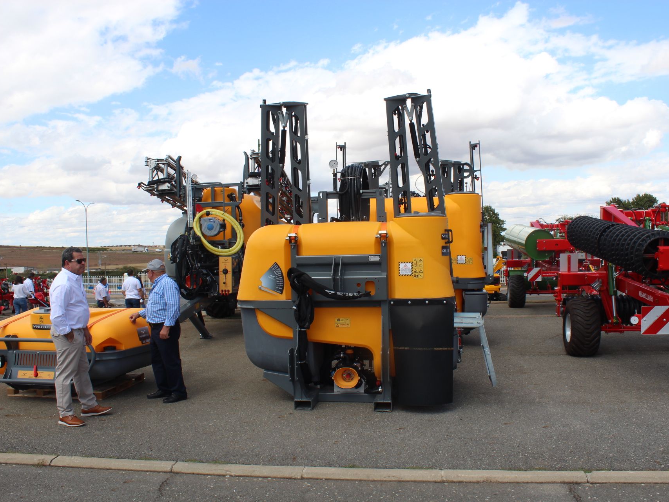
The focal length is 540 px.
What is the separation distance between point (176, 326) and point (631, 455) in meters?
4.89

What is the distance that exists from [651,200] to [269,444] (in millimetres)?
47815

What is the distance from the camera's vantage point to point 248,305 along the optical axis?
6040 mm

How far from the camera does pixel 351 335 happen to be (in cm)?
587

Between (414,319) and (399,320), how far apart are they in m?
0.16

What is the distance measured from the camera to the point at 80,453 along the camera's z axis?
16.0 ft

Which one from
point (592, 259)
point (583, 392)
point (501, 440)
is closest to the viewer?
point (501, 440)

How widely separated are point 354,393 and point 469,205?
13.8 feet

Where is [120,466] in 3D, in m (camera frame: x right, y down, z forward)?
(-1.78, 1.80, 4.53)

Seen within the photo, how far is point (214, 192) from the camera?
37.7 ft

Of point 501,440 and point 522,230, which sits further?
point 522,230

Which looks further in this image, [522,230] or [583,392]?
[522,230]

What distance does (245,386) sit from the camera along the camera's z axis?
713 centimetres

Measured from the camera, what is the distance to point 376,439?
502 centimetres

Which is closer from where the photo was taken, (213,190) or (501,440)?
(501,440)

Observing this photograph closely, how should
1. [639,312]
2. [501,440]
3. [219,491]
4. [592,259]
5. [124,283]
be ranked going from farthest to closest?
[124,283] > [592,259] > [639,312] > [501,440] > [219,491]

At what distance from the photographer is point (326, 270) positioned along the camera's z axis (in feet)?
19.2

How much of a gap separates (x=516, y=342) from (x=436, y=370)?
5077mm

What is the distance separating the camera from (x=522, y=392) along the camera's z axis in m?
6.48

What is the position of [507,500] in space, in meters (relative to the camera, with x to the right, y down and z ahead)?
(1.22, 1.76, 3.80)

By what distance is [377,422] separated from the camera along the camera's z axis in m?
5.49

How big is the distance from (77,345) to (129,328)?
39.6 inches

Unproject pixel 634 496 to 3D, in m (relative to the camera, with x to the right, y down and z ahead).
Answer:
(2.12, 1.73, 3.79)
